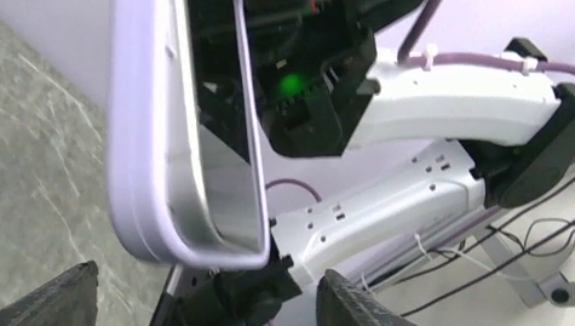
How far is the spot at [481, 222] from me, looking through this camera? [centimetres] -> approximately 80.5 centimetres
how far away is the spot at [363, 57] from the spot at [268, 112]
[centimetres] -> approximately 6.5 centimetres
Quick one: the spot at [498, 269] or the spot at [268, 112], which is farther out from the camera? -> the spot at [498, 269]
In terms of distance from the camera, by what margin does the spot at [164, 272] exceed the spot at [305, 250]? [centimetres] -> approximately 11.0 centimetres
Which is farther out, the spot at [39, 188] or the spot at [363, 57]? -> the spot at [39, 188]
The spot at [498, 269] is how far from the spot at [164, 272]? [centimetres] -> approximately 51.2 centimetres
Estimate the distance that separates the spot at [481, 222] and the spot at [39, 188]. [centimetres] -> approximately 61.7 centimetres
